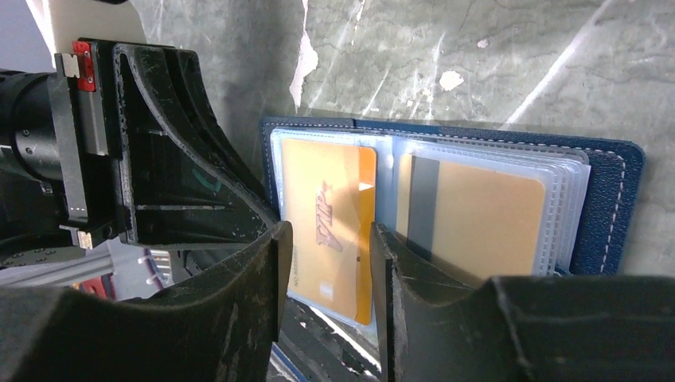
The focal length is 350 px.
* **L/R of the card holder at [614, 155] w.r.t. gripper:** right
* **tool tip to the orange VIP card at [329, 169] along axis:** 1 inch
